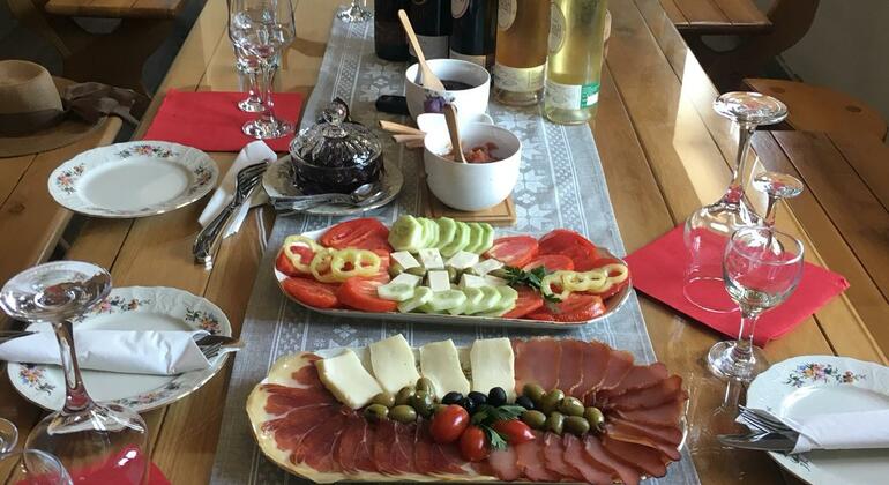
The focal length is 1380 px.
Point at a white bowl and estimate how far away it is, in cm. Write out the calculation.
Position in the image: (472, 174)
Endpoints: (426, 176), (521, 159)
Size in pixels = √((521 − 426)² + (176 − 159)²) = 97 px
True size ≈ 10.0 cm
Distance = focal length × true size ÷ size in pixels = 1380 × 10.0 ÷ 97 = 142.3 cm
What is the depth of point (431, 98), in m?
1.605
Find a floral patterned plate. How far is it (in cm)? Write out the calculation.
Position in the image: (132, 319)
Endpoints: (23, 395), (222, 312)
Size in pixels = √((222 − 23)² + (395 − 312)²) = 216 px
True size ≈ 19.7 cm
Distance = focal length × true size ÷ size in pixels = 1380 × 19.7 ÷ 216 = 125.9 cm
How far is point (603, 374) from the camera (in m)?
1.194
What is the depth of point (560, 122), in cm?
168.2
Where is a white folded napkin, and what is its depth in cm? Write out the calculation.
Position in the image: (229, 187)
Endpoints: (204, 225), (263, 142)
Size in pixels = √((263 − 204)² + (225 − 142)²) = 102 px
True size ≈ 10.9 cm
Distance = focal length × true size ÷ size in pixels = 1380 × 10.9 ÷ 102 = 147.5 cm
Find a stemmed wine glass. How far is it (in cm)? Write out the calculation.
Position in the image: (729, 206)
Endpoints: (699, 305), (756, 92)
Size in pixels = √((756 − 699)² + (305 − 92)²) = 220 px
True size ≈ 22.1 cm
Distance = focal length × true size ÷ size in pixels = 1380 × 22.1 ÷ 220 = 138.6 cm
